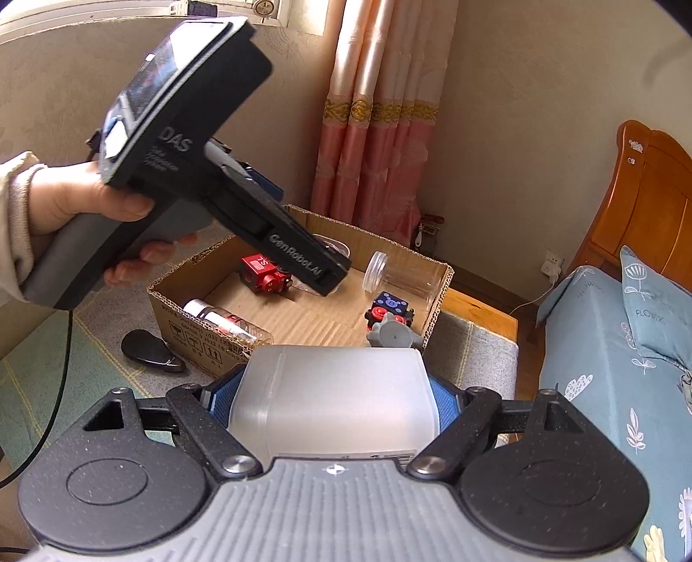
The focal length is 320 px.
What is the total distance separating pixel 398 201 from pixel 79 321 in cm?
96.7

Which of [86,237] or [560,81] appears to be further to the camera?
[560,81]

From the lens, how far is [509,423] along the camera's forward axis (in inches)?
3.26

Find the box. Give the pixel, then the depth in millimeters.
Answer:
(437, 298), 355 millimeters

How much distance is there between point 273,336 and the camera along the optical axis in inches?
13.27

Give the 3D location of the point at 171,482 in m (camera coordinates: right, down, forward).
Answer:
(-0.030, 0.034, 0.047)

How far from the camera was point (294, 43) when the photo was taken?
0.51 meters

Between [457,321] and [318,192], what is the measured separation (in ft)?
1.70

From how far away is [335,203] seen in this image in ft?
2.60

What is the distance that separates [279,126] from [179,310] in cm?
52.3

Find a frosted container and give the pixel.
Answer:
(333, 389)

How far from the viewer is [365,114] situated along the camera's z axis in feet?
2.07

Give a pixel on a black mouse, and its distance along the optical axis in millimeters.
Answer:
(149, 350), 302 millimeters

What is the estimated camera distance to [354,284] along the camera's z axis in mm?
431

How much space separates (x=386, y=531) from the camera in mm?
40

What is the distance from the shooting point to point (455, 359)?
14.64 inches

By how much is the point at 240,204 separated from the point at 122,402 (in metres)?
0.09

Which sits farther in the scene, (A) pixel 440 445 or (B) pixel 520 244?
(B) pixel 520 244

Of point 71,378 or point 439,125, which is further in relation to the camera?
point 439,125

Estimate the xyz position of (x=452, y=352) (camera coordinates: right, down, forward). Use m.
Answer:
(0.147, 0.069, 0.380)
